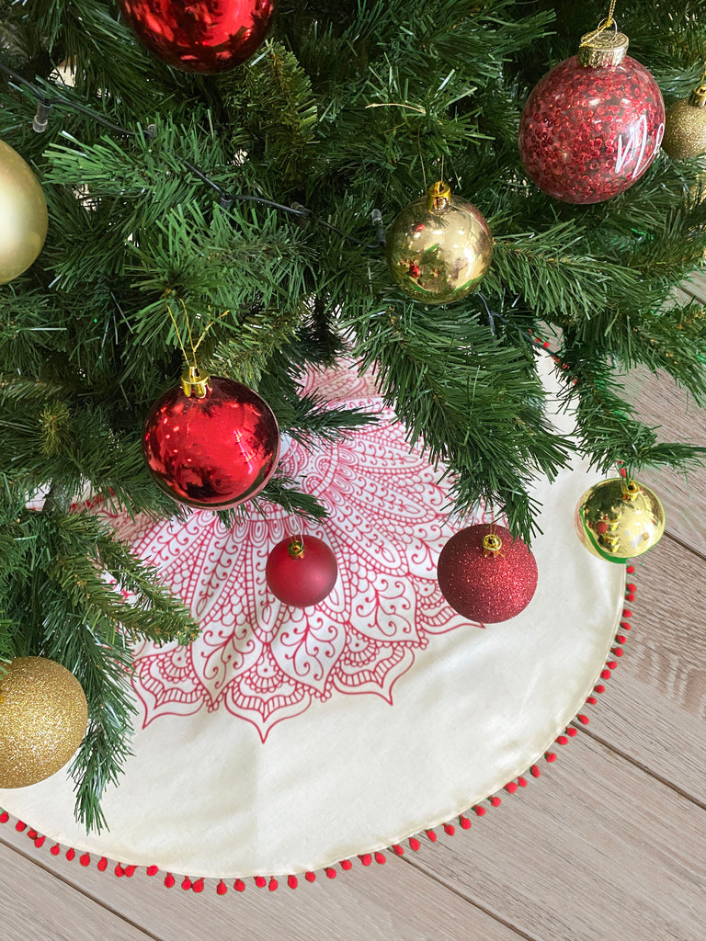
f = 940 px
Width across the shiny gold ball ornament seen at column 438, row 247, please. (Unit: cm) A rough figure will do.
~6 centimeters.
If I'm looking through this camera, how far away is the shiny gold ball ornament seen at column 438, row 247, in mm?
~526 millimeters.
